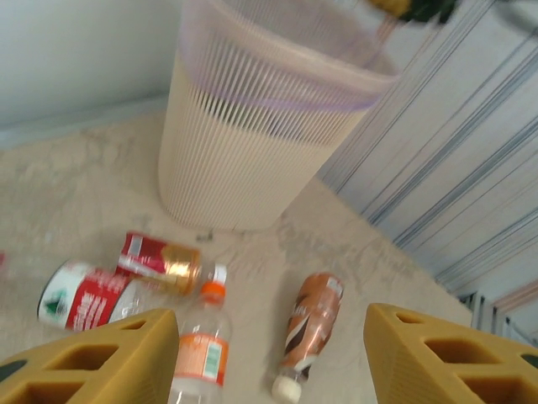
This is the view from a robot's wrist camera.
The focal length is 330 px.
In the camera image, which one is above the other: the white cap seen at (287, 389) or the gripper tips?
the gripper tips
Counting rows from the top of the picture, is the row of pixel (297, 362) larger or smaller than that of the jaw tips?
larger
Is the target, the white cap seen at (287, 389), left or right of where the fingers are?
right
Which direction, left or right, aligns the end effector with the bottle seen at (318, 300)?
right
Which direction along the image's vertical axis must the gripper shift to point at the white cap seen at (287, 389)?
down
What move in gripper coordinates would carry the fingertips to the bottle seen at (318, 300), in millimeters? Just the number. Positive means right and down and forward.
(65, 230, 253)
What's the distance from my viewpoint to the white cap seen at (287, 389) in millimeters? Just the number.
361
